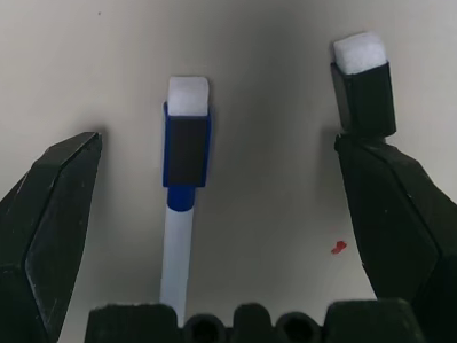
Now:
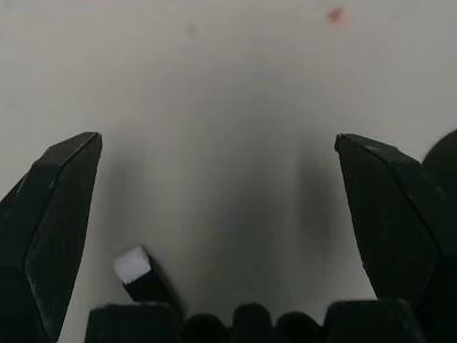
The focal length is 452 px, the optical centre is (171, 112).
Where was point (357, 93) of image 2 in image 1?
out of view
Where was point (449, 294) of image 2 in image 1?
on the gripper
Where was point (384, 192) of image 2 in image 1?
on the gripper
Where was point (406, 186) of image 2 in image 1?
on the gripper
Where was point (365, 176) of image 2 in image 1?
on the gripper
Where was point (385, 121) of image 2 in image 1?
out of view
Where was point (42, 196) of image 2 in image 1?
on the gripper
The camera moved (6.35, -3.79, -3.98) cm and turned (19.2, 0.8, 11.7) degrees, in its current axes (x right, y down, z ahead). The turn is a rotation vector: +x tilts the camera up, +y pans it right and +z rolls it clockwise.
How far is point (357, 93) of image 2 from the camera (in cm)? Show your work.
In image 1: out of view, so can't triangulate
Depth by eye ≈ 16.9 cm
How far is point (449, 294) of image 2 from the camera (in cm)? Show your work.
In image 1: it moves with the camera, so can't triangulate
Depth by eye ≈ 7.4 cm
